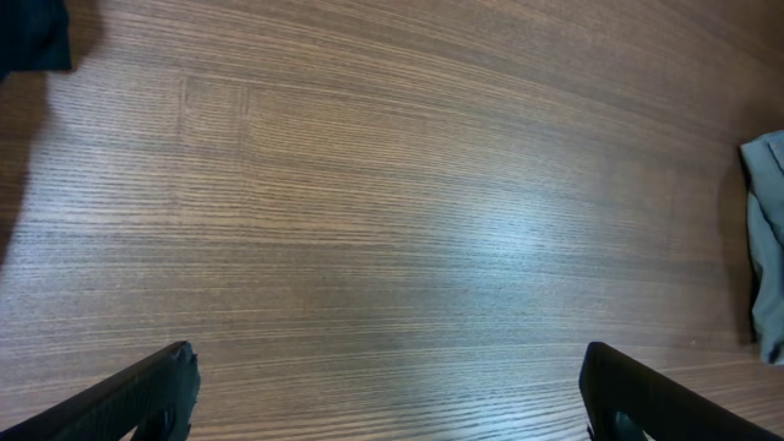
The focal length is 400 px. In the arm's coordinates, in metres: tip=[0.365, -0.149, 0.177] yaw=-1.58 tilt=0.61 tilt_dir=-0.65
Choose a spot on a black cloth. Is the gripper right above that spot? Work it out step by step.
Black cloth: pixel (39, 48)
Where the gripper would land: (283, 275)
Gap right in the picture: about -0.128 m
Gap up in the picture: about 0.124 m
Picture right, in the arm's axes = (cos(yaw), sin(yaw)) = (cos(-1.58), sin(-1.58)) = (-0.009, -1.000)
Picture up, in the arm's axes = (-sin(yaw), cos(yaw)) = (1.000, -0.009)
Move = gap right * picture right + gap up * picture up = -0.128 * (-0.009, -1.000) + 0.124 * (1.000, -0.009) = (0.125, 0.127) m
Goal = tip + move = (0.365, -0.149) + (0.125, 0.127) = (0.490, -0.022) m
Distance to move = sqrt(0.125^2 + 0.127^2) = 0.178 m
Lined up (within 0.02 m)? 0.178 >= 0.02, so no
